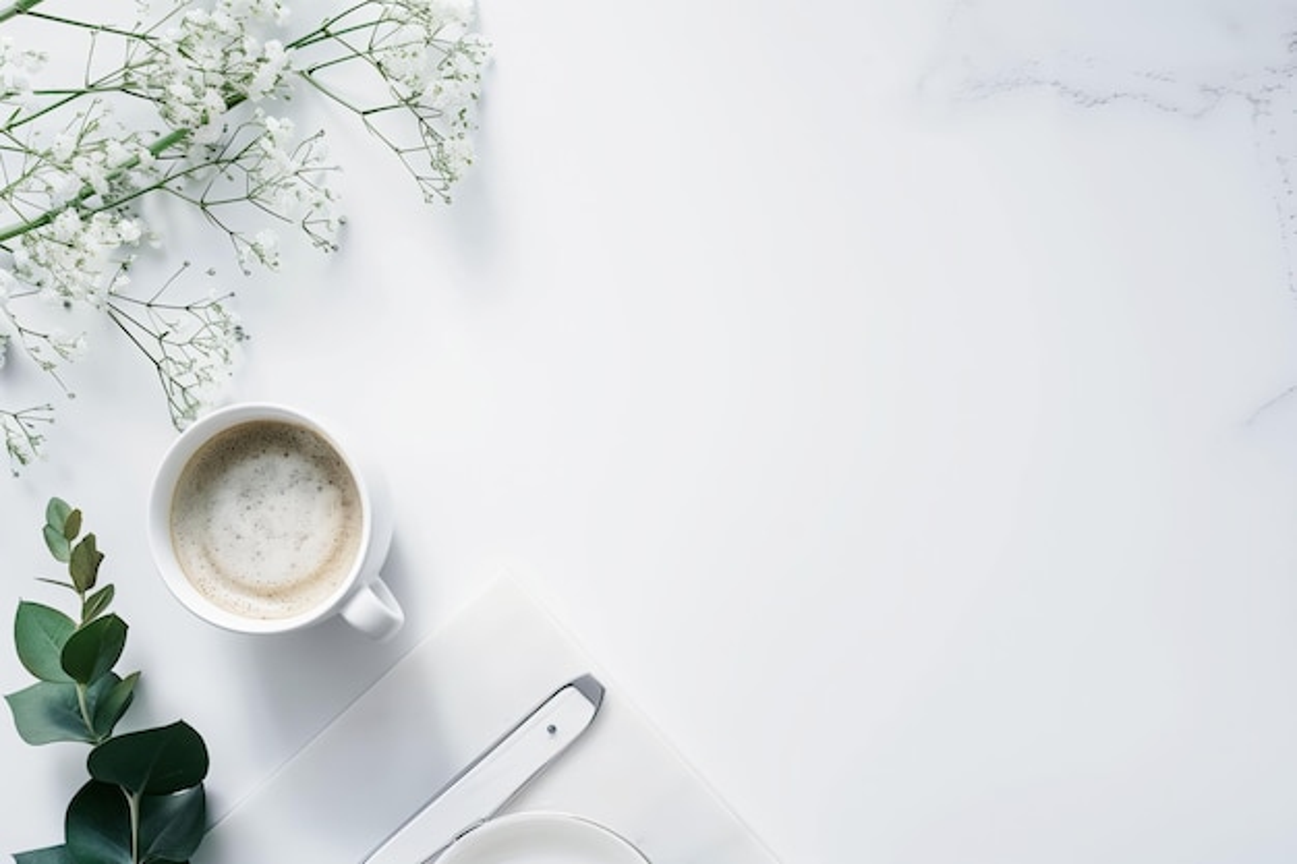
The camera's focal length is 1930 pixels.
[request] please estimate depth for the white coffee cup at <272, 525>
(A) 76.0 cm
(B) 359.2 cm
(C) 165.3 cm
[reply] A
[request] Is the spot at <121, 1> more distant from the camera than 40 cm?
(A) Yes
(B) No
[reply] A
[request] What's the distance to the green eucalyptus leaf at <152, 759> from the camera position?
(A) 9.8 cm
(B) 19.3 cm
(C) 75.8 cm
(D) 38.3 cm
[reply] C
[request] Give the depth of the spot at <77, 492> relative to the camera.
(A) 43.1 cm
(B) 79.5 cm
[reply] B
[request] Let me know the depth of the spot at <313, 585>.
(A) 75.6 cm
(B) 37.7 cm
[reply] A
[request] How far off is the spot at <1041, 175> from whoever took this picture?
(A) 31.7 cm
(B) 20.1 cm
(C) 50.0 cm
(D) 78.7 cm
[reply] D
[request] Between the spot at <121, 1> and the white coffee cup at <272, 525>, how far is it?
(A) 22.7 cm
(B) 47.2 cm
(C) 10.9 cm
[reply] A
